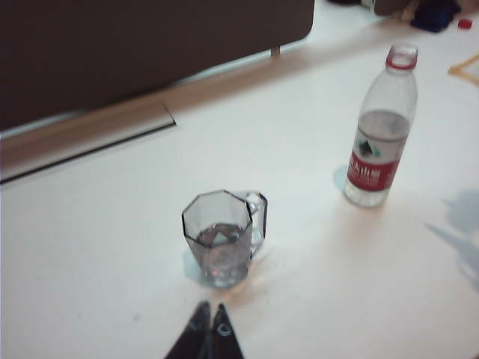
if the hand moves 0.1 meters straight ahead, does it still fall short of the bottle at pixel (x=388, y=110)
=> Yes
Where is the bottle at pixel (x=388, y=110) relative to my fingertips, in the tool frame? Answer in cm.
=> 17.2 to the right, 4.2 down, 32.6 forward
